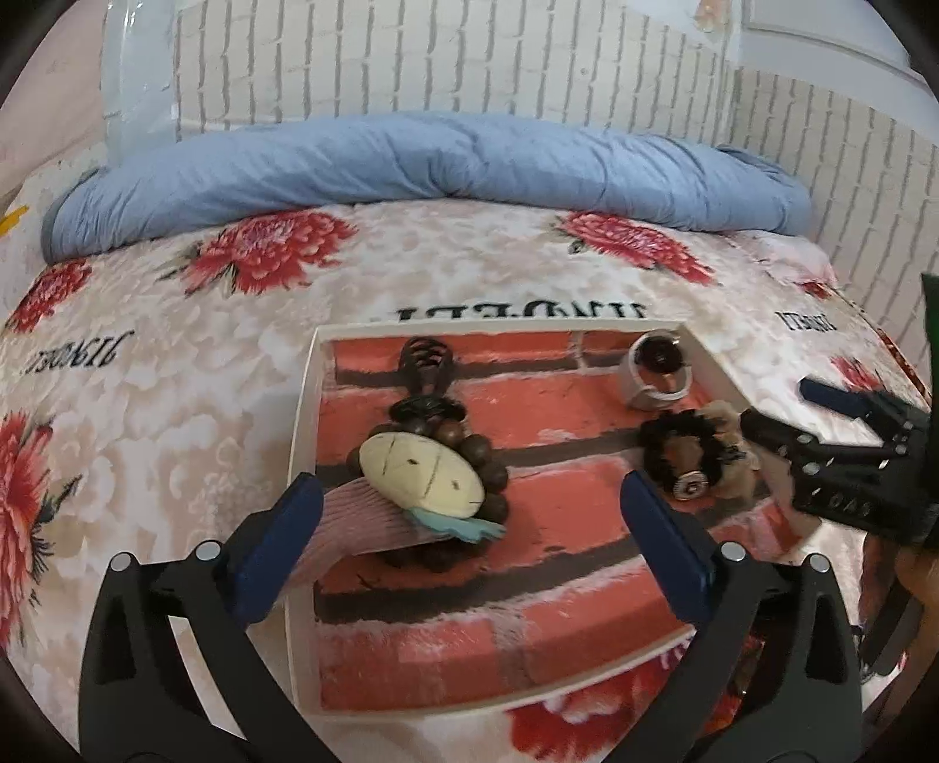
In camera-relative terms, what left/right, up/down and forward/back movement carries the watch at [654, 366] to the position of the white-rimmed tray at [303, 411]? Roughly is fine.
=> 0.26 metres left, 0.03 metres down, 0.10 metres back
Moving the watch at [654, 366] so it sits at the cream bead charm at [419, 475]: farther from the camera, or closer to the camera?
=> Closer
In this photo, with respect to the cream bead charm at [419, 475], does the watch at [654, 366] appear left or right?
=> Right
